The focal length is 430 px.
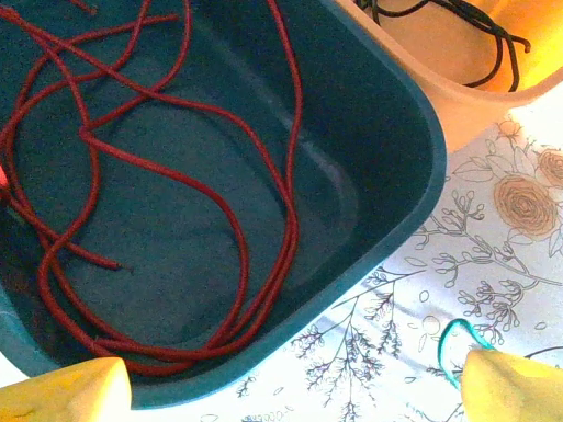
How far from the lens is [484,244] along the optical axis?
22.1 centimetres

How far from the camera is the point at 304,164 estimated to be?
21.6 centimetres

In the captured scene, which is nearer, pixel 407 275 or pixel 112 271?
pixel 112 271

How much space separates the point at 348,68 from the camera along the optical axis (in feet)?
0.607

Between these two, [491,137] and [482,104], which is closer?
[482,104]

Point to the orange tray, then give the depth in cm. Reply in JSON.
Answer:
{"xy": [547, 22], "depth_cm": 25.7}

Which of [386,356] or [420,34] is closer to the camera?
[386,356]

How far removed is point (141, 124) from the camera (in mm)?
211

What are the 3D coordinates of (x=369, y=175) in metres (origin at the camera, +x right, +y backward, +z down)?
(0.041, -0.199, -0.016)

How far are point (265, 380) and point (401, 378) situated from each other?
6.0 centimetres

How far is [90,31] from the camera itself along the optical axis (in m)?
0.228

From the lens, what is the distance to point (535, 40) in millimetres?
264

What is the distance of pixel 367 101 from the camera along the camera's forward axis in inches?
7.27

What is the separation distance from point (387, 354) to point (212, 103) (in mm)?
150

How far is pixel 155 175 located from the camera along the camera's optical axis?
0.201 metres

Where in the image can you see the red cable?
(291, 154)

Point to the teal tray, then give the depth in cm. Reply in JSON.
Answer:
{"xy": [393, 143], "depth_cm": 17.8}

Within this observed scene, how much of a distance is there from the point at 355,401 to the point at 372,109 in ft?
0.407

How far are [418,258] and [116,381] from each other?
6.30 inches

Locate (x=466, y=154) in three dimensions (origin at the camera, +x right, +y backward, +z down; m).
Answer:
(0.107, -0.246, -0.033)
